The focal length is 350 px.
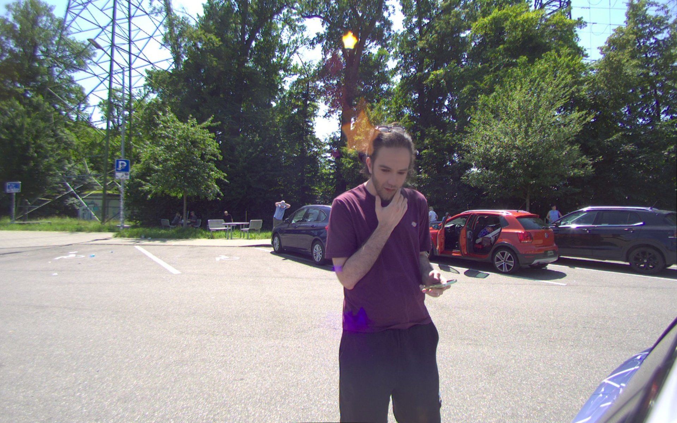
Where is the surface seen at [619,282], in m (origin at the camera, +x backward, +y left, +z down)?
(-7.16, -5.85, 1.48)

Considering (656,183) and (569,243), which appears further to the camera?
(656,183)

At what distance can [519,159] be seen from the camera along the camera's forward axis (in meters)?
18.2

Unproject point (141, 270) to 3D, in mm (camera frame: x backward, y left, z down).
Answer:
(-8042, 4411, 1403)

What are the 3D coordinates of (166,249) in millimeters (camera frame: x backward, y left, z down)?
(-12211, 5821, 1419)

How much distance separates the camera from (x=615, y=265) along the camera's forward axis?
9353mm

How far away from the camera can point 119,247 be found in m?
12.8

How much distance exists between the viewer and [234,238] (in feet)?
56.2

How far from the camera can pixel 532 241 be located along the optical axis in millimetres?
7971

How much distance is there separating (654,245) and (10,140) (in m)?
36.8

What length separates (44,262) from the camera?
30.2 feet

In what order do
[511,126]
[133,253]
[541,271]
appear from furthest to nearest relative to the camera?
1. [511,126]
2. [133,253]
3. [541,271]

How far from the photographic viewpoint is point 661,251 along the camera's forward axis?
8.22m

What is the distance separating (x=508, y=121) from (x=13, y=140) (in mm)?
35154

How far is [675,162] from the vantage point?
72.0ft

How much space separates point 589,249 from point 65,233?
22.7 m

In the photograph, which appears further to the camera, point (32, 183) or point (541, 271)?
point (32, 183)

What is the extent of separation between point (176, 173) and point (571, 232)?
18270mm

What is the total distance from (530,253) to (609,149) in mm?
16831

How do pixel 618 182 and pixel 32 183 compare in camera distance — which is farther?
pixel 32 183

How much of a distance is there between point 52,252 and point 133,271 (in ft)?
18.6

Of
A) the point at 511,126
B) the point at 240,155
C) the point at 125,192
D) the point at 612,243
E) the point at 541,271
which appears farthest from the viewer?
the point at 125,192

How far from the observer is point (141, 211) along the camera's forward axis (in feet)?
102
